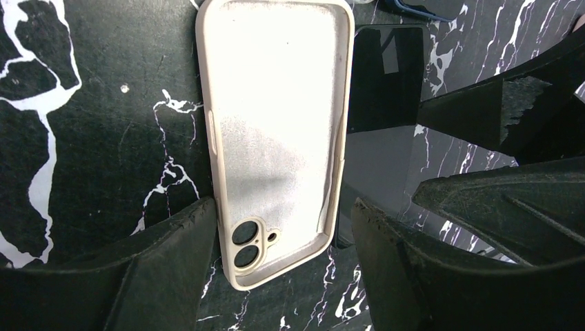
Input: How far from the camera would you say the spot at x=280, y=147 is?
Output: 15.7 centimetres
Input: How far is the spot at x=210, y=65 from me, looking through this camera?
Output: 11.8 centimetres
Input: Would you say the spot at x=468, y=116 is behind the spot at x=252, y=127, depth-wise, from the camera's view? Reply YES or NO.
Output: YES
